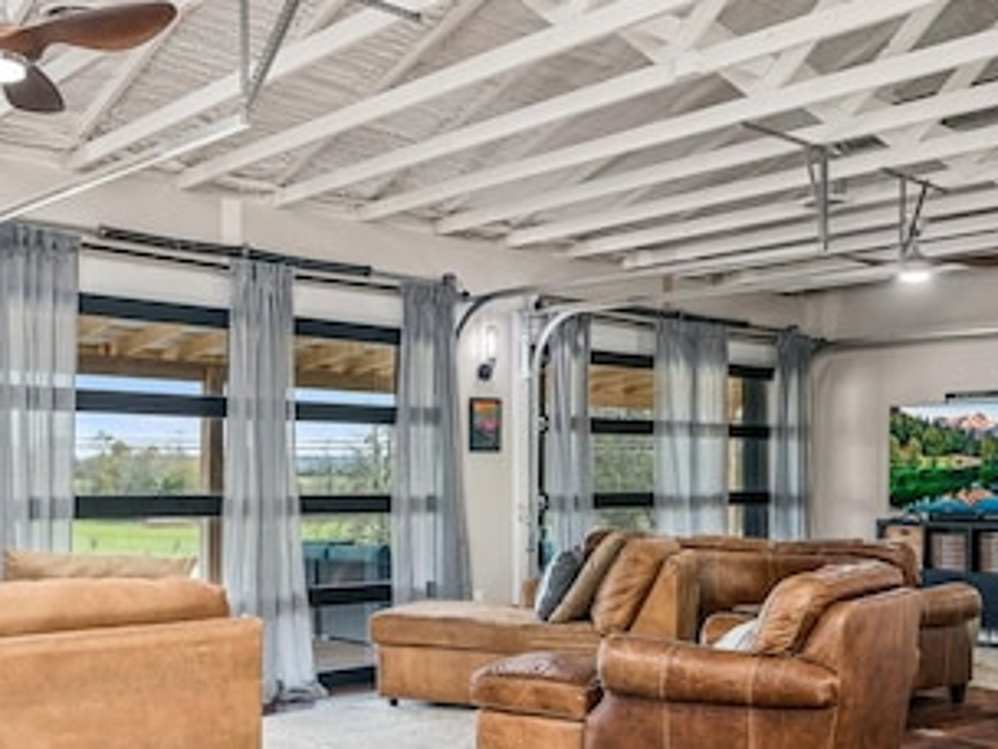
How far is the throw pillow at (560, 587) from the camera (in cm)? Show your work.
Opposite edges: (577, 544), (536, 617)
Actual span ≈ 44.4 cm
Span in pixels = √((577 - 536)² + (617 - 544)²) = 84 px
Focal length ≈ 1220 px
Depth = focal length · actual span / span in pixels = 1220 · 44.4 / 84 = 644.9 cm
